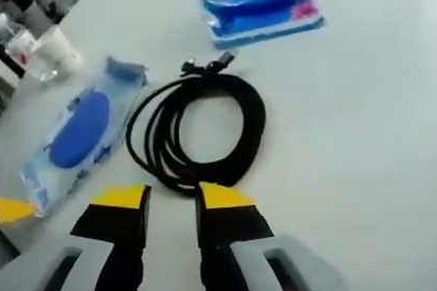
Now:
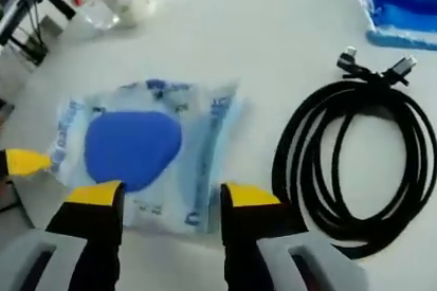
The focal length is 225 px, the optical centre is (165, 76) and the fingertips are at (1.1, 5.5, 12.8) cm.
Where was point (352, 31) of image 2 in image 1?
[205, 45]
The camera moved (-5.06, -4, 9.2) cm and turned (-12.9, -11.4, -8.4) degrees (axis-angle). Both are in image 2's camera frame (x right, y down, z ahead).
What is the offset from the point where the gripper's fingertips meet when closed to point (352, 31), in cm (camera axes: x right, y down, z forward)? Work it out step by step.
Match in image 1: (205, 45)
Lens distortion: too large to triangulate
Estimated depth: about 13.3 cm
Right of the camera: about 15.2 cm
Down from the camera: about -3.7 cm
From the fingertips = (right, down, depth) - fingertips = (15.2, -3.7, 13.3) - (1.1, 5.5, 12.8) = (14.1, -9.2, 0.5) cm
Between the fingers? no
